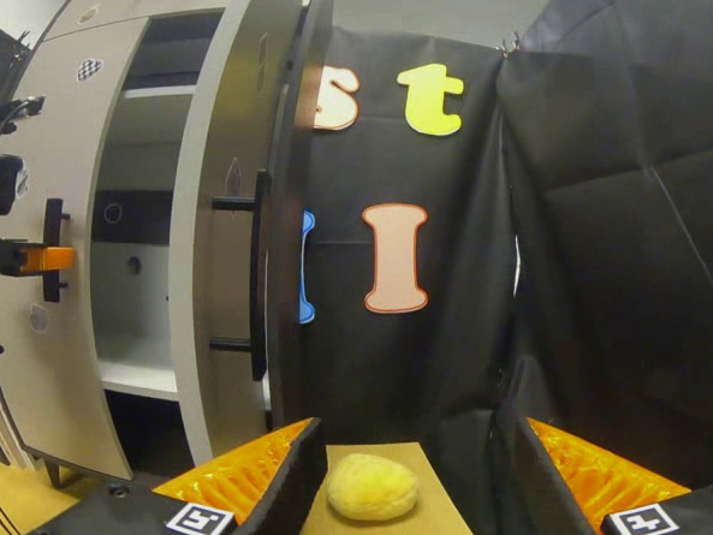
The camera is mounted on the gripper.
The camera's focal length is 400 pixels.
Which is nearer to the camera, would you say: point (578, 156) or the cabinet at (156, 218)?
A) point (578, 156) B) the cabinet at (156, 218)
A
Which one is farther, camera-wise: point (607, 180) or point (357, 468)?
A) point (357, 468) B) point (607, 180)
A
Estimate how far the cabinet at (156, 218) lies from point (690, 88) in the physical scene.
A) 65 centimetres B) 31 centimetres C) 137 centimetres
B
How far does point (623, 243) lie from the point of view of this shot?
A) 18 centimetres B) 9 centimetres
A
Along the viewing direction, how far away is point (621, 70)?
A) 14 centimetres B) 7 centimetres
A
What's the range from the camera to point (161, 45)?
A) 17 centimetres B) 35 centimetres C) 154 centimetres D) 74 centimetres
A
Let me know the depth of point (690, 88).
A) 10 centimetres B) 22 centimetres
A
